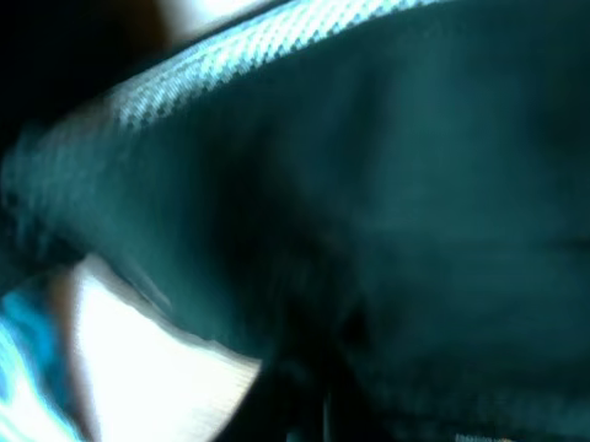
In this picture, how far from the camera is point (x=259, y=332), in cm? Maybe 10.7 centimeters.
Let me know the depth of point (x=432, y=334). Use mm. Estimated at 92 millimeters.
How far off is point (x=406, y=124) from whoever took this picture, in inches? It's 2.8 inches away.
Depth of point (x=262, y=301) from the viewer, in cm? Estimated at 10.2 centimeters.
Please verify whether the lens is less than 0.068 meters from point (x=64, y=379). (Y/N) N
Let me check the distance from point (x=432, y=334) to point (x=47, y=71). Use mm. It comes to 101 millimeters.
